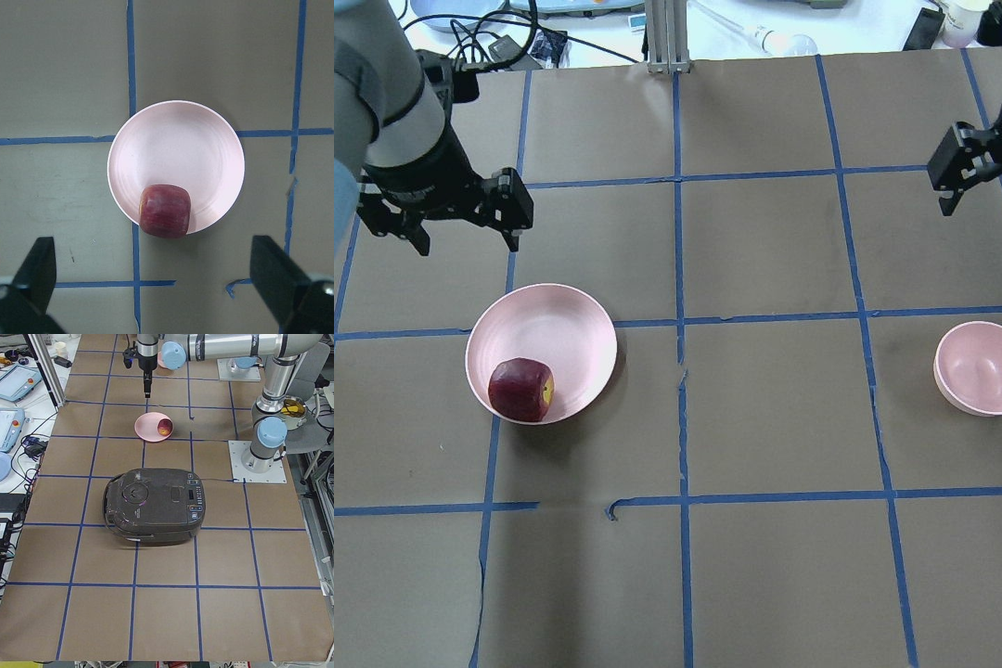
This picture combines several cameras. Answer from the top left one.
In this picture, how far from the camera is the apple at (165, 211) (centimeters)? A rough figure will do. 43 centimetres
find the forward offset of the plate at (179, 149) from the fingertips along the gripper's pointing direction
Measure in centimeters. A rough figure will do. 33 centimetres
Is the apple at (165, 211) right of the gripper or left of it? right
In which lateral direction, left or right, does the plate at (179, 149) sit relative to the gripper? right
